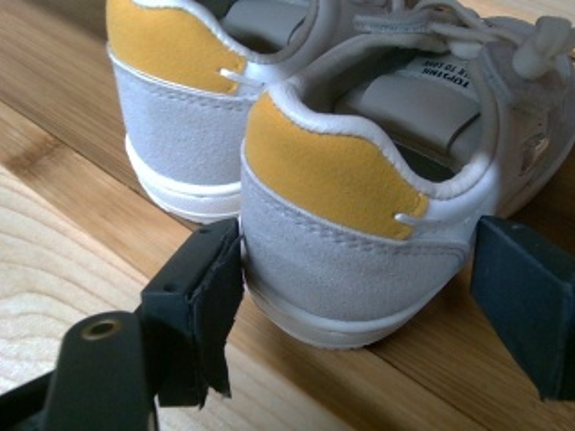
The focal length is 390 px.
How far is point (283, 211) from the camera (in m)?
0.077
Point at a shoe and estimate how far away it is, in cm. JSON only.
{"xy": [410, 139], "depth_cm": 9.3}
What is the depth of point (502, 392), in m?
0.118
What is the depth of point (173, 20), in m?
0.101
